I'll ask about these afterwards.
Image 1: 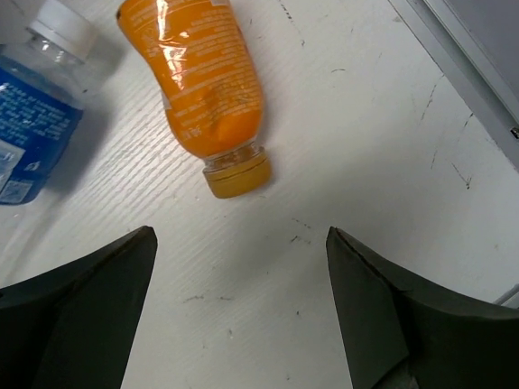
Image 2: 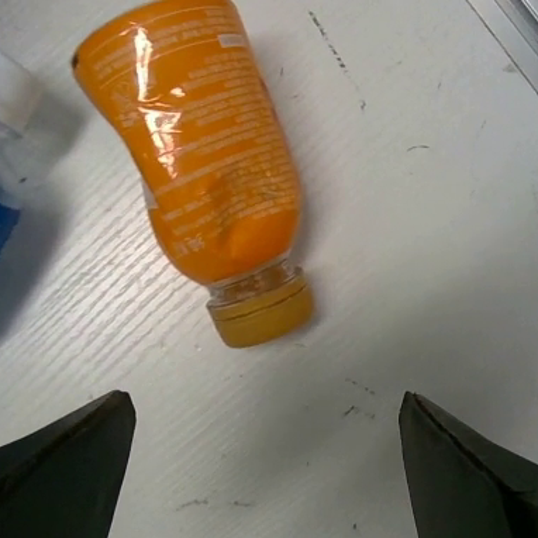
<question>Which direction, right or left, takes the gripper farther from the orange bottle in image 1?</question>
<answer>right</answer>
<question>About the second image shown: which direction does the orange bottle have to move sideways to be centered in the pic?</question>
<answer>right</answer>
